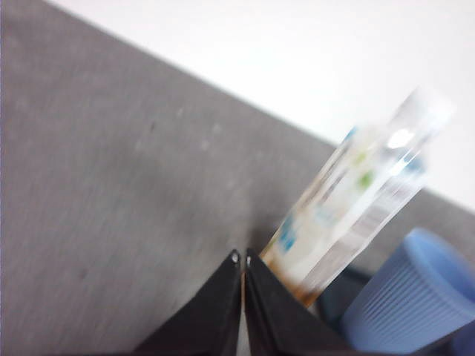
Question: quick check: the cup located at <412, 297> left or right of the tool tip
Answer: right

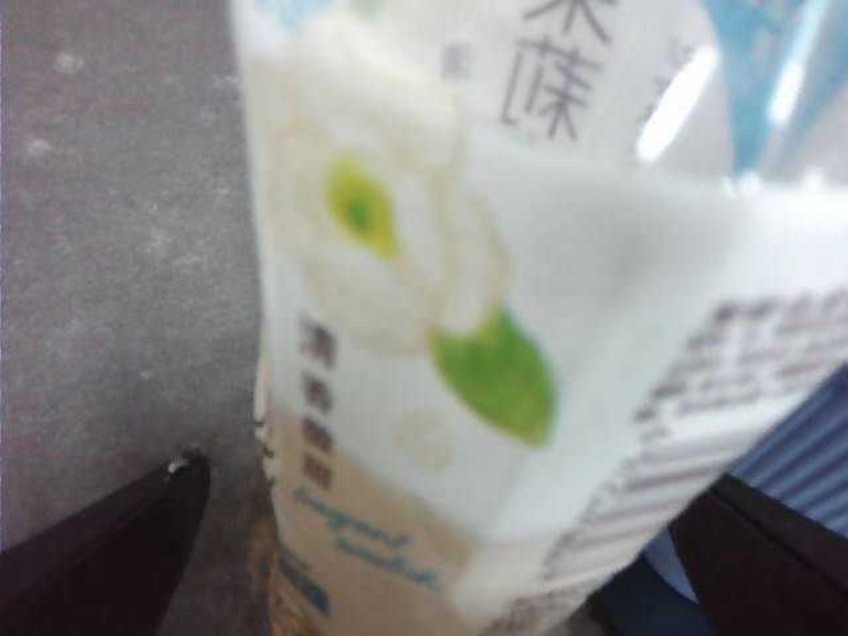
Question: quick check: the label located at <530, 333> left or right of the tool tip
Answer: right

